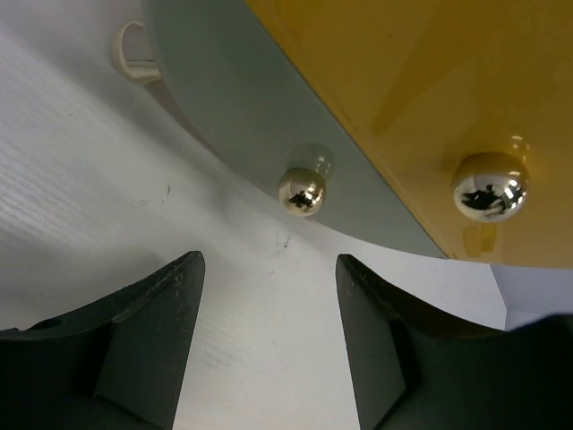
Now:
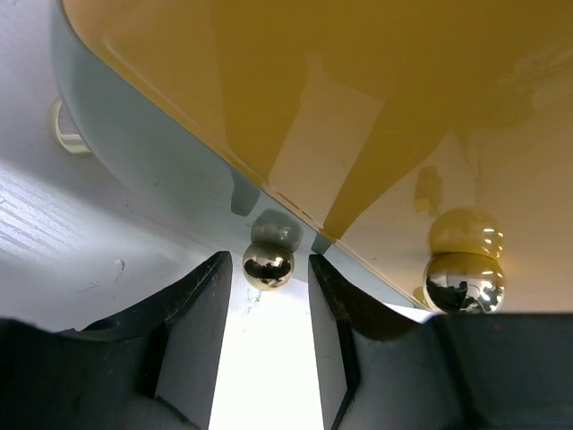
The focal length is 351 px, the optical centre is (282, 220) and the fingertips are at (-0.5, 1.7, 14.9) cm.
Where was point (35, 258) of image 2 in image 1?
[92, 169]
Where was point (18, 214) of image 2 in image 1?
[81, 128]
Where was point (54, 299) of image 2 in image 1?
[108, 209]
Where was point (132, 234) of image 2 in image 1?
[177, 163]
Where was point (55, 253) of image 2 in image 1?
[109, 170]
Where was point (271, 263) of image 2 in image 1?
[305, 190]
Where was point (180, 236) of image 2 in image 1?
[219, 171]
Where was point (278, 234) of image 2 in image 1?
[314, 161]
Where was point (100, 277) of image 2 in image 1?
[149, 196]
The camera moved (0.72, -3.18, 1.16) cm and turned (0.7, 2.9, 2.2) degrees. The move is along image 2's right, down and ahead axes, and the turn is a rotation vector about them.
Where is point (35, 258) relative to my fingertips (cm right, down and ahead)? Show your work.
Match in image 1: (92, 169)
Lens distortion: small
Corrected for the turn = (92, 169) rotated by (-0.7, -2.9, -2.2) degrees = (67, 180)
Shift in y = 180 − 258 = -78 px
Pixels from centre = 180 − 220 = -40 px
Depth = (focal length × move down − pixels from centre × move ahead) / shift = (351 × (-3.18) − (-40) × 1.16) / (-78) = (-1116.18 − (-46.4)) / (-78) = -1069.78 / (-78) = 13.7 cm
Right of the camera ≈ -9.8 cm
Down from the camera ≈ 1.5 cm
From the fingertips = (right, down, depth) − fingertips = (-9.8, 1.5, 13.7) − (-0.5, 1.7, 14.9) = (-9.3, -0.2, -1.2) cm
Would closing now pinch that exact spot? no
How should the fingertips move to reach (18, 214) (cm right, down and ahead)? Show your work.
Match in image 1: (81, 128)
Lens distortion: small
Corrected for the turn = (81, 128) rotated by (-0.7, -2.9, -2.2) degrees = (54, 138)
Shift in y = 138 − 214 = -76 px
Pixels from centre = 138 − 220 = -82 px
Depth = (focal length × move down − pixels from centre × move ahead) / shift = (351 × (-3.18) − (-82) × 1.16) / (-76) = (-1116.18 − (-95.12)) / (-76) = -1021.06 / (-76) = 13.4 cm
Right of the camera ≈ -10.3 cm
Down from the camera ≈ -0.2 cm
From the fingertips = (right, down, depth) − fingertips = (-10.3, -0.2, 13.4) − (-0.5, 1.7, 14.9) = (-9.8, -1.9, -1.5) cm
Would closing now pinch that exact spot? no
